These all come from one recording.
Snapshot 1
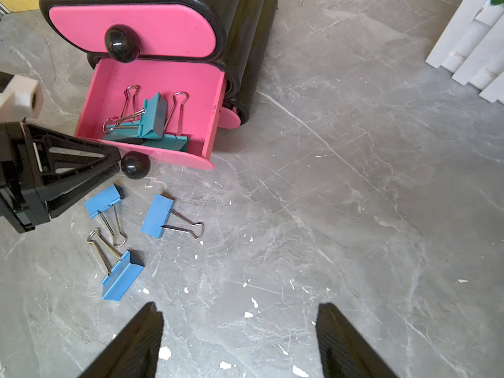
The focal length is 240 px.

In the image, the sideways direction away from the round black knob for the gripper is right.
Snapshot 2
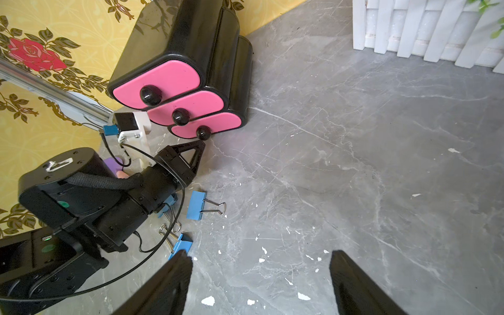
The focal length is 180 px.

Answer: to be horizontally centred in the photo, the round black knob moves right.
